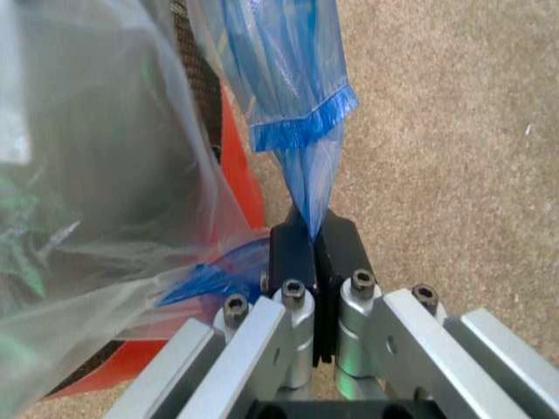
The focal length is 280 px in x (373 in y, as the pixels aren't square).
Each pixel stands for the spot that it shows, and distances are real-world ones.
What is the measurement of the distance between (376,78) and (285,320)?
31.1 cm

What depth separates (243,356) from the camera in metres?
0.066

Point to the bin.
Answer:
(240, 167)

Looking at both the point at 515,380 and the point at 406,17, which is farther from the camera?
the point at 406,17

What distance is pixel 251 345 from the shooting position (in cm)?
6.8

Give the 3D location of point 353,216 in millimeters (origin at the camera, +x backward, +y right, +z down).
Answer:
(-292, 79, 4)

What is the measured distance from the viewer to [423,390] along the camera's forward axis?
6.6cm

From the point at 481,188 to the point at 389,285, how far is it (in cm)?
11.6

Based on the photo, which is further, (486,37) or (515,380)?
(486,37)

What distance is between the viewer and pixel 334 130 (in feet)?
0.372

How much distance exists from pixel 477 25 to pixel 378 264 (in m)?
0.241

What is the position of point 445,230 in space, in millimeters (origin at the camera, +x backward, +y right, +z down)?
(-271, 163, 14)

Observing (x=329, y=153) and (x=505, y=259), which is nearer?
(x=329, y=153)

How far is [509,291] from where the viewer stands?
245 mm

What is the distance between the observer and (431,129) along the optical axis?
30.0cm

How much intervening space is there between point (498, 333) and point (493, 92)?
309mm

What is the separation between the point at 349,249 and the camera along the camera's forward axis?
105 millimetres

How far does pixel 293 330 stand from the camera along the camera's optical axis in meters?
0.083
